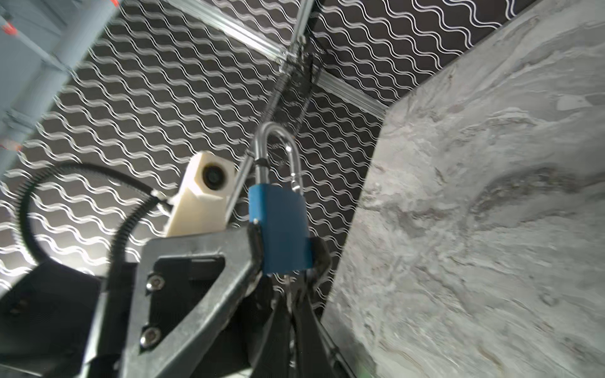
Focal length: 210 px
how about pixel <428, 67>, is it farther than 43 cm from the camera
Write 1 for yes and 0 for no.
1
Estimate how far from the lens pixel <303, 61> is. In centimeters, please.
Approx. 67.0 cm.
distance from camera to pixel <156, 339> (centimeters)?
Approx. 8.8 cm.
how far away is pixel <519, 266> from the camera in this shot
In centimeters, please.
Approx. 25.7 cm.
